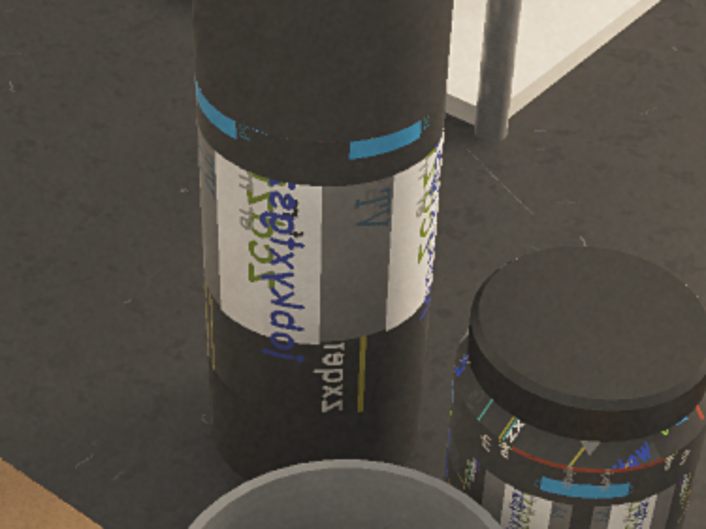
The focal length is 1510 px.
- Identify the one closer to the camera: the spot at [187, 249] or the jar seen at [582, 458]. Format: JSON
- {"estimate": "jar seen at [582, 458]"}
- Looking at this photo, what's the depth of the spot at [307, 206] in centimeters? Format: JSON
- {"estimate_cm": 45.1}
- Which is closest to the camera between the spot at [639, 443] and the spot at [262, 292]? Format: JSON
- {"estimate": "spot at [639, 443]"}
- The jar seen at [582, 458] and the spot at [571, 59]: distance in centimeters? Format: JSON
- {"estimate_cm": 40.8}
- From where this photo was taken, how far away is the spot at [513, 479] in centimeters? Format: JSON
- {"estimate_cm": 39.3}
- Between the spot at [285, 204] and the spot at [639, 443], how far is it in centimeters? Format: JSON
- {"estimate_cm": 13.2}
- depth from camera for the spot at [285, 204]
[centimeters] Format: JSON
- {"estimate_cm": 45.2}
